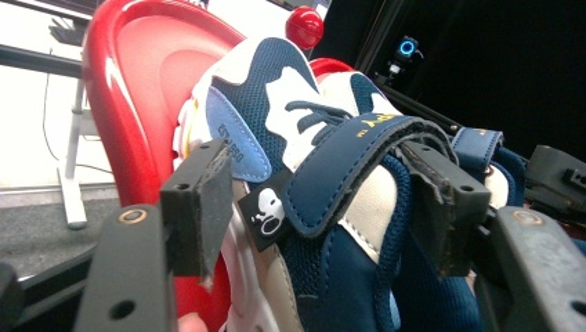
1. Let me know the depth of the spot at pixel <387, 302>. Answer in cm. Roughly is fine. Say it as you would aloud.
Eight centimetres
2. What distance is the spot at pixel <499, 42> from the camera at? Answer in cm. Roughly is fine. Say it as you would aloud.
One hundred ten centimetres
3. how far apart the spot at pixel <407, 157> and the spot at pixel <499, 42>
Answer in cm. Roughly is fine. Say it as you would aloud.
One hundred thirty-three centimetres
